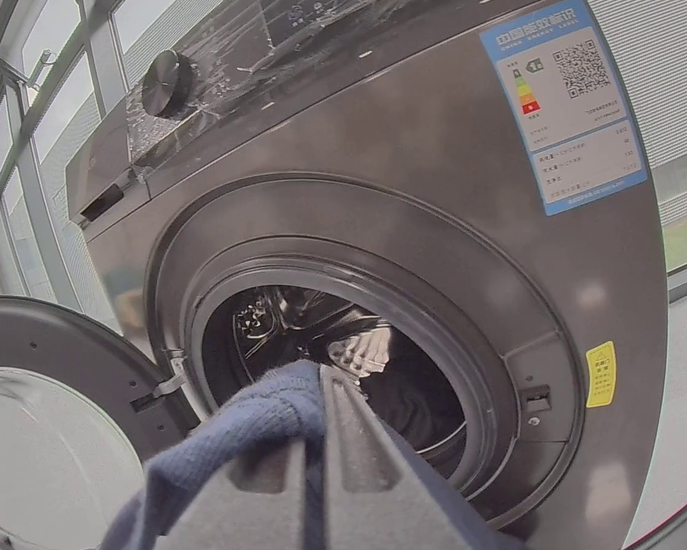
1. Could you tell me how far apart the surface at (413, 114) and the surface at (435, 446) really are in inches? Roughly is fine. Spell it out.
Fourteen inches
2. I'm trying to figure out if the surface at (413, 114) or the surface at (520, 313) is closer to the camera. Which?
The surface at (413, 114)
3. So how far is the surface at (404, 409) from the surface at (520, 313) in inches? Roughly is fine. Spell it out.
Eleven inches
